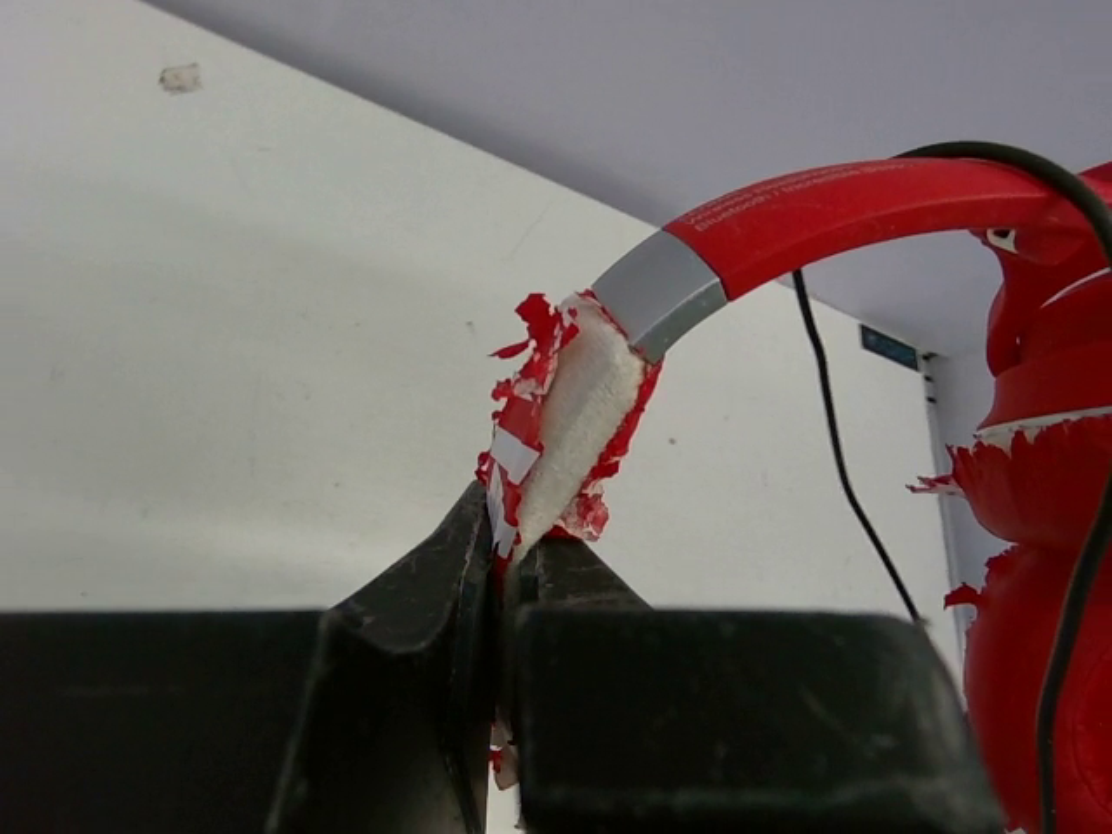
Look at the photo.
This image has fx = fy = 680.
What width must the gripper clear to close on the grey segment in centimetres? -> 1.4 cm.
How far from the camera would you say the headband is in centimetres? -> 9.5 cm.
